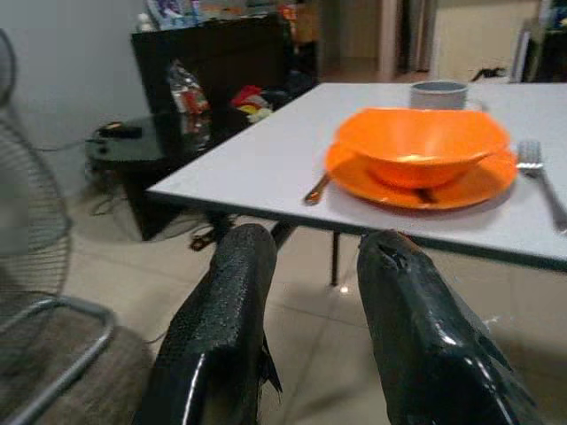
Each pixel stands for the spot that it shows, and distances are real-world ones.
**Tell me the distance between pixel <438, 148> and pixel <494, 149>.**
Straight line: 8.8 cm.

**what is distance between pixel <259, 235> and pixel <446, 204>**
Around 33.2 cm.

**Find the depth of pixel <446, 204>.**
Looks like 37.3 cm.

